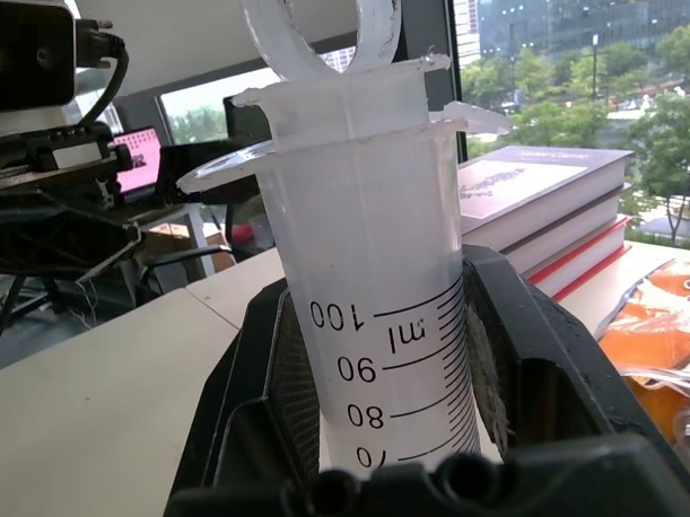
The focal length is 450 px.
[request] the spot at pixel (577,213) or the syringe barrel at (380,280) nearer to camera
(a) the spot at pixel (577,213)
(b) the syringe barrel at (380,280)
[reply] (b) the syringe barrel at (380,280)
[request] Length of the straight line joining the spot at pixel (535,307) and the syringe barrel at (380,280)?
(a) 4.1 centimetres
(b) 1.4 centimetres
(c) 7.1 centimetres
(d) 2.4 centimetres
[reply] (d) 2.4 centimetres
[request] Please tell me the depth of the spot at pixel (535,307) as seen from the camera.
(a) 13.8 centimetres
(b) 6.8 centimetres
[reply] (b) 6.8 centimetres
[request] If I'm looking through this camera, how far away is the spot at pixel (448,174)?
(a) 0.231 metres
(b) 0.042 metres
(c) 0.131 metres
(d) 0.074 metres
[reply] (d) 0.074 metres
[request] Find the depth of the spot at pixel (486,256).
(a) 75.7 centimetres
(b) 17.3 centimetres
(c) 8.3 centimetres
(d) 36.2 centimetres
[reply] (c) 8.3 centimetres
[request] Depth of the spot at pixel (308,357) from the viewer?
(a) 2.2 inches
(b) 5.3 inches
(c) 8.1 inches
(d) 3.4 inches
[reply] (d) 3.4 inches
